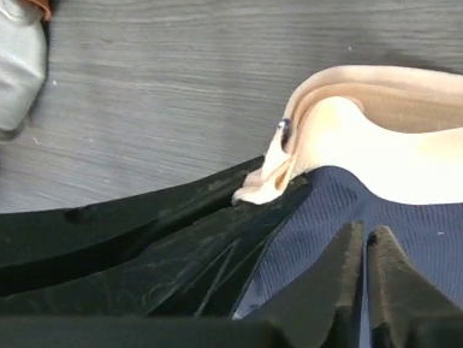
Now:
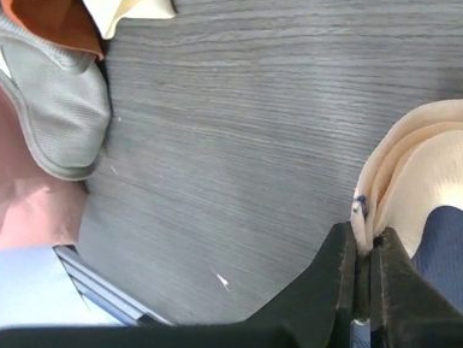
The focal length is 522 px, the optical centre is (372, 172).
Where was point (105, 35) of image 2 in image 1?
out of view
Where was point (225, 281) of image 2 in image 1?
hidden
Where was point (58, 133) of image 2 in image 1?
out of view
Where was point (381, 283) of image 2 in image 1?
on the gripper
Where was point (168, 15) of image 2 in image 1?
out of view
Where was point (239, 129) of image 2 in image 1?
[184, 81]
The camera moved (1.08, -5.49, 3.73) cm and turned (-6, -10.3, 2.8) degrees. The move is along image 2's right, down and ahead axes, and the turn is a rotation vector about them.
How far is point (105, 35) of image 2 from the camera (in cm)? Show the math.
Same point in image 1: out of view, so can't triangulate
Depth ≈ 23.3 cm
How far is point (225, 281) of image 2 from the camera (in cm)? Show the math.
Same point in image 1: hidden, so can't triangulate
Depth ≈ 36.1 cm
